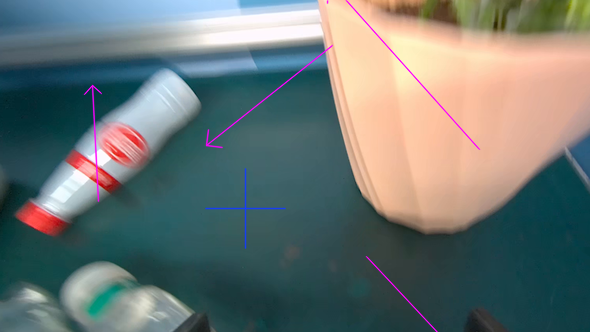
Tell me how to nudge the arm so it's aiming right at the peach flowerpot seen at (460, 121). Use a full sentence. The gripper is lined up with the peach flowerpot seen at (460, 121) once it moves 63 millimetres to the right and 53 millimetres up.
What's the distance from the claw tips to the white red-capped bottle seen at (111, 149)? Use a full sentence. Measured from the fingertips, the white red-capped bottle seen at (111, 149) is 314 millimetres away.
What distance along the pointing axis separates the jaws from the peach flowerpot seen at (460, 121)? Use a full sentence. Moving straight along its axis, the tool tip reaches the level of the peach flowerpot seen at (460, 121) after 59 millimetres.
